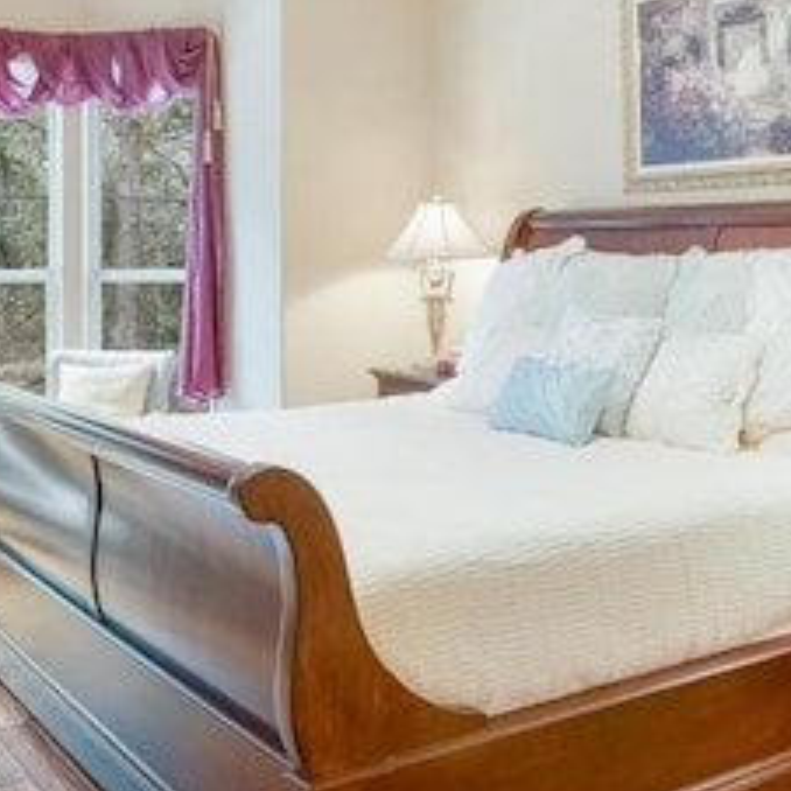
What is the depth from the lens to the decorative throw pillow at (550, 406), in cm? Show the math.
Opposite edges: (499, 387), (606, 410)
Actual size parallel to the image plane: about 31.5 cm
Size in pixels = sqrt((606 - 499)^2 + (410 - 387)^2) = 109 px
Focal length: about 1180 px
Depth = focal length * actual size / size in pixels = 1180 * 31.5 / 109 = 341.0 cm
